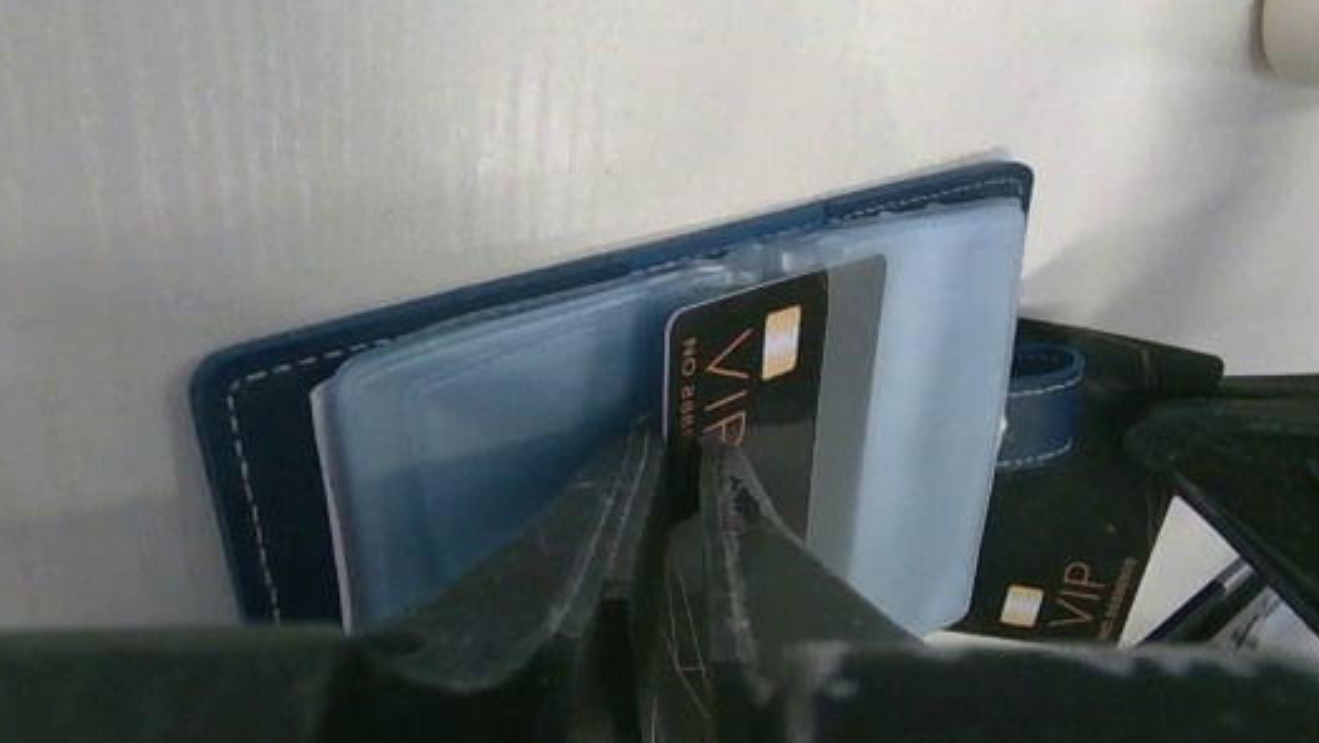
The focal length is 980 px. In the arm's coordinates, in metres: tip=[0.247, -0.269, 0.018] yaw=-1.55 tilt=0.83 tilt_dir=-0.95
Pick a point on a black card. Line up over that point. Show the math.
Black card: at (743, 361)
Going straight down, the gripper lands at: (675, 448)
Offset right in the image ≈ 0.012 m
Offset up in the image ≈ 0.012 m
Image right, in the arm's axes = (cos(yaw), sin(yaw)) = (cos(-1.55), sin(-1.55)) = (0.021, -1.000)
Image up, in the arm's axes = (-sin(yaw), cos(yaw)) = (1.000, 0.021)
Move = offset right * image right + offset up * image up = 0.012 * (0.021, -1.000) + 0.012 * (1.000, 0.021) = (0.012, -0.012) m
New position = tip + move = (0.247, -0.269) + (0.012, -0.012) = (0.259, -0.281) m
Distance to move = sqrt(0.012^2 + (-0.012)^2) = 0.017 m
Lined up already (within 0.02 m)? 0.017 < 0.02, so yes
